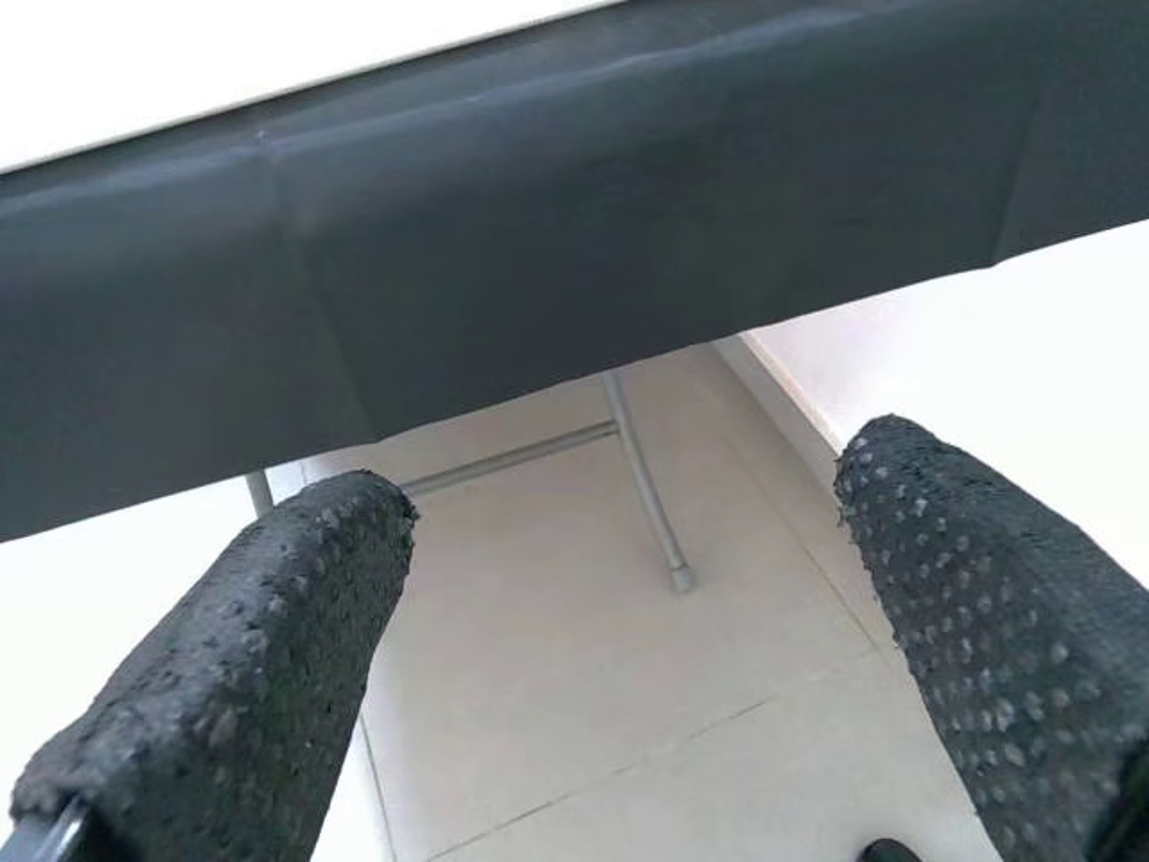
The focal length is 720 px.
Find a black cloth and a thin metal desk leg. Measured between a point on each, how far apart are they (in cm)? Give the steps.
Black cloth: pixel (361, 259), depth ≈ 28.2 cm
Thin metal desk leg: pixel (679, 570), depth ≈ 95.2 cm
Gap in the image plane ≈ 33.4 cm
Depth gap = 95.2 − 28.2 = 67.0 cm
Straight-line distance = √(gap in the image plane² + depth gap²) = √(33.4² + 67.0²) = 74.9 cm
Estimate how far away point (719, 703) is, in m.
0.858
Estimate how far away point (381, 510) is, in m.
0.089
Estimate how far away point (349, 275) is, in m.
0.286
